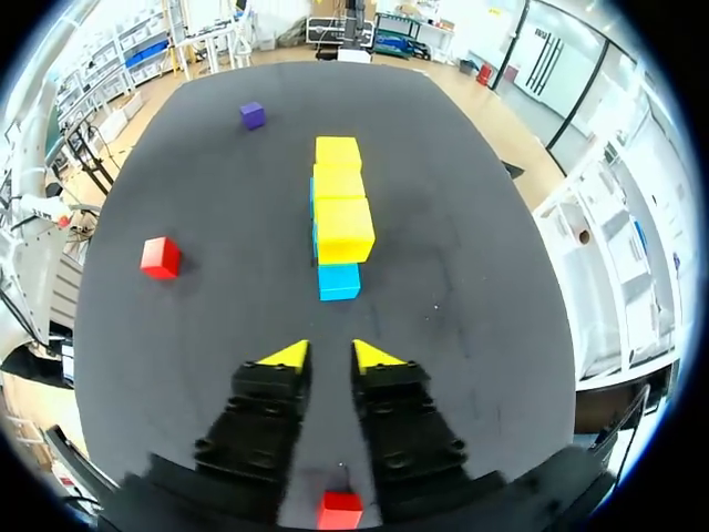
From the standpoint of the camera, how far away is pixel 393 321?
0.641 ft

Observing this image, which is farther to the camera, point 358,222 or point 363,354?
point 358,222

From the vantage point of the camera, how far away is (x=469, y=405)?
0.537ft

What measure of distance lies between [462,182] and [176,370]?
0.399 meters

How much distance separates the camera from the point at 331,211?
0.131m

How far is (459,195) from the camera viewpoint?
0.884ft

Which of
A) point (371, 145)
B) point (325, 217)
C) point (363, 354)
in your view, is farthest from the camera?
point (371, 145)

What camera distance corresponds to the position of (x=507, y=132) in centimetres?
192.4

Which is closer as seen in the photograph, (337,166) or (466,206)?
(337,166)

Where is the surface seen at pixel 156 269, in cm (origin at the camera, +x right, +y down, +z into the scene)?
(-17.1, 1.1, 17.0)

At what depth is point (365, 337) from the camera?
0.187 m

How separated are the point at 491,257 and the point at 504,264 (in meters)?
0.023

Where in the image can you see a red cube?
(340, 509)

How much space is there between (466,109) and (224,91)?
2699mm

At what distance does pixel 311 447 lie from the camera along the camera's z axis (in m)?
0.143

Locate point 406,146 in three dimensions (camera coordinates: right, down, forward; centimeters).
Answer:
(9.5, -15.9, 29.9)

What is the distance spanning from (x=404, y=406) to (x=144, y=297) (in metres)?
0.249

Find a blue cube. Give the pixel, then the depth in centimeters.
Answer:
(340, 279), 17.6 centimeters

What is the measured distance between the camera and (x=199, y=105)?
32.7 cm

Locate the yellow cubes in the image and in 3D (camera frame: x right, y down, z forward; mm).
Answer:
[342,193], at (2, -39, 136)
